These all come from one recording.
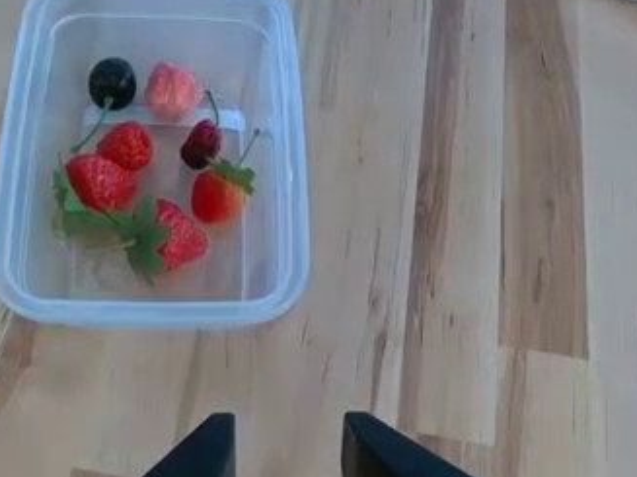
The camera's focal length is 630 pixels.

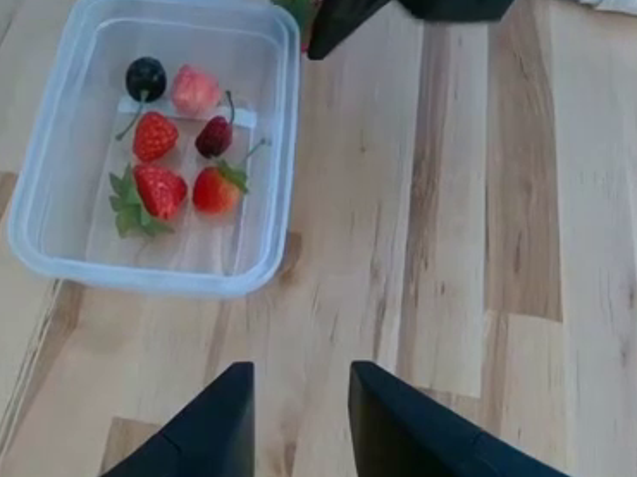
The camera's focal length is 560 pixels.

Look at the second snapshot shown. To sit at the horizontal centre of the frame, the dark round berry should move right.
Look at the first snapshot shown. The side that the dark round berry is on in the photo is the left.
